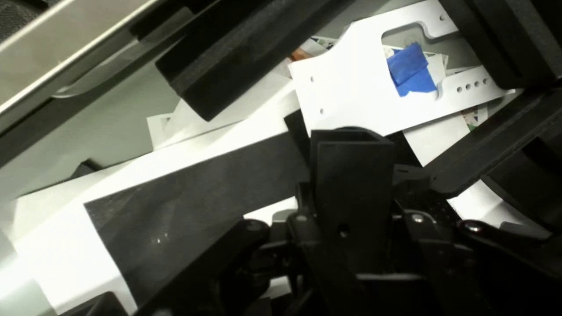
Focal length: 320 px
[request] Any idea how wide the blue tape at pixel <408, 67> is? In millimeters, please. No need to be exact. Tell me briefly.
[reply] 24 mm wide.
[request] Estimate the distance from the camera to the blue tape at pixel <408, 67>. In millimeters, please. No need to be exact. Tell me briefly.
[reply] Maybe 196 mm.
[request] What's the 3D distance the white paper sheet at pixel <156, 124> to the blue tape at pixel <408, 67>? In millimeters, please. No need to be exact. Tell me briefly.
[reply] About 155 mm apart.
